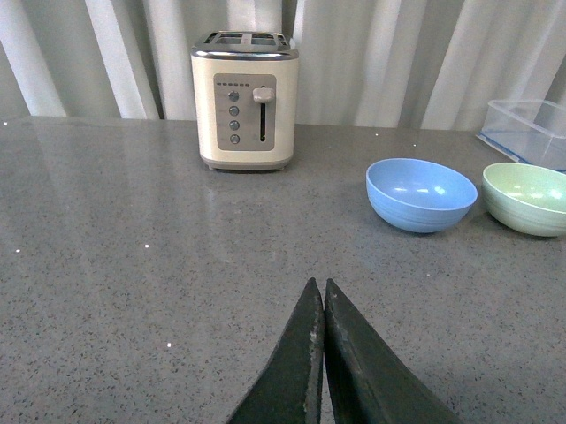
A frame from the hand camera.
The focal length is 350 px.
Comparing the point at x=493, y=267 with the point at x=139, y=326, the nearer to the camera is the point at x=139, y=326.
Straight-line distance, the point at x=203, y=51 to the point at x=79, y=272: 12.4 inches.
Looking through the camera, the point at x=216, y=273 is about 14.5 inches away.
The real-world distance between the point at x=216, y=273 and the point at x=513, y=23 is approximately 29.2 inches.
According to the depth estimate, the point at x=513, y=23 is 26.7 inches from the camera.
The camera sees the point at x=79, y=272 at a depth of 14.2 inches.
